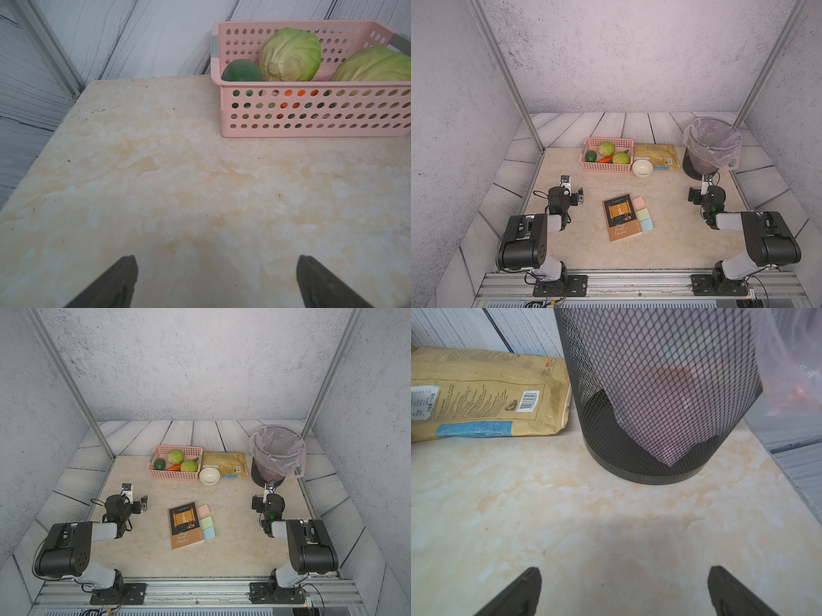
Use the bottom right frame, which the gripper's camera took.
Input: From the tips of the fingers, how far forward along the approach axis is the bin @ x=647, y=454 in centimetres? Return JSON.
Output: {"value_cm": 9.4}
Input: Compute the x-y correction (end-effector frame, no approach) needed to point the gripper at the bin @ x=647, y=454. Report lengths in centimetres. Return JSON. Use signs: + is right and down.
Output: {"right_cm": 2.1, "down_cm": -2.0}
